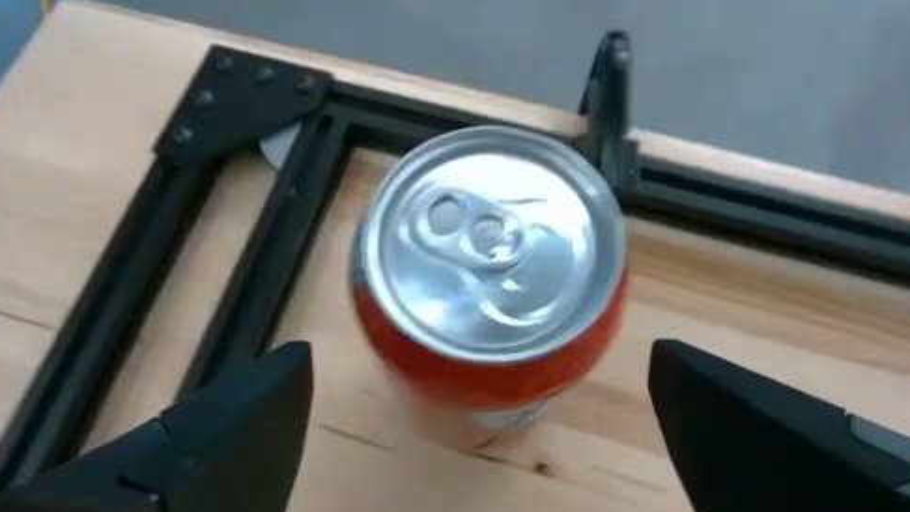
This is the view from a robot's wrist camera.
I'm curious how wide the red canned beverage located at (x=492, y=232) is.
(1) 11 cm
(2) 6 cm
2
How much distance separates the camera from the red canned beverage located at (x=492, y=232)?
(1) 7 cm
(2) 43 cm
(3) 24 cm
(4) 13 cm
4
